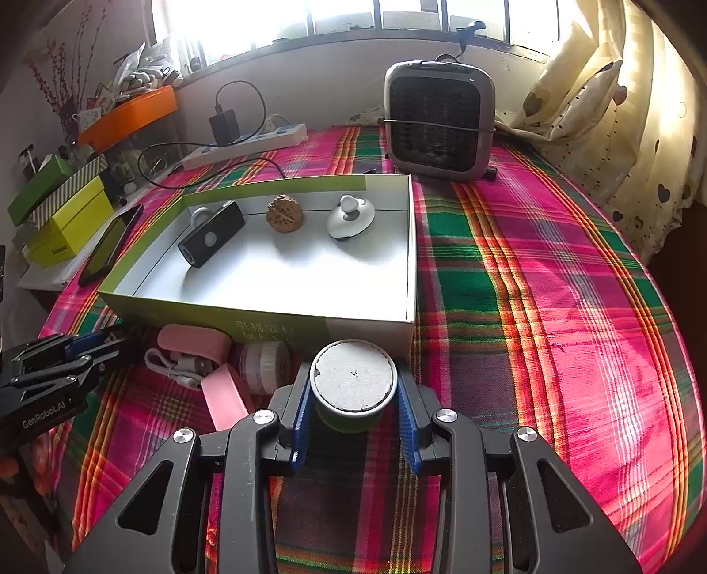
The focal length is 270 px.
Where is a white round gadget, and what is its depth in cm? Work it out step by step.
Location: (352, 216)
Edge pixels: (334, 238), (365, 198)
Size in the image = sqrt((365 - 334)**2 + (238 - 198)**2) = 51 px
Actual size ~ 3.9 cm
Distance = focal length * actual size / size in the image = 270 * 3.9 / 51 = 20.6 cm
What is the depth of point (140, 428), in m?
0.12
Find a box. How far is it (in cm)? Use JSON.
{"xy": [308, 289], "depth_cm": 17.5}
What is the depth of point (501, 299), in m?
0.15
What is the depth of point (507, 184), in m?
0.26
